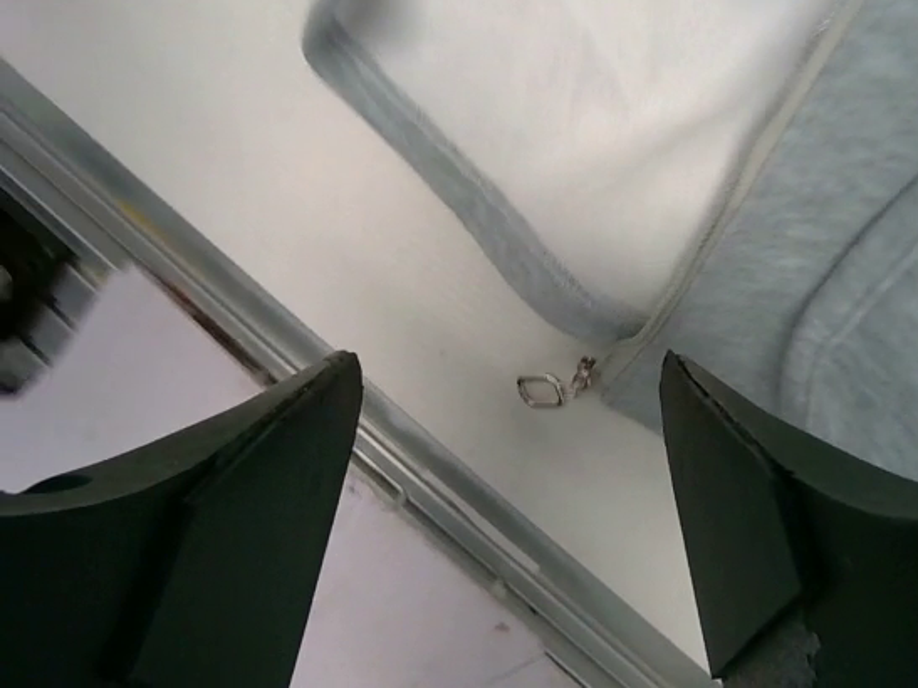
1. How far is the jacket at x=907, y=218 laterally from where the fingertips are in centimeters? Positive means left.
-12.0
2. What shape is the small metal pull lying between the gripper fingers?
A rounded, roughly rectangular loop
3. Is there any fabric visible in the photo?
Yes, there is
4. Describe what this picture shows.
Two dark gripper fingers reach over a white surface where a grey-blue garment with a zipper lies, beside a metallic rail running diagonally across the left.
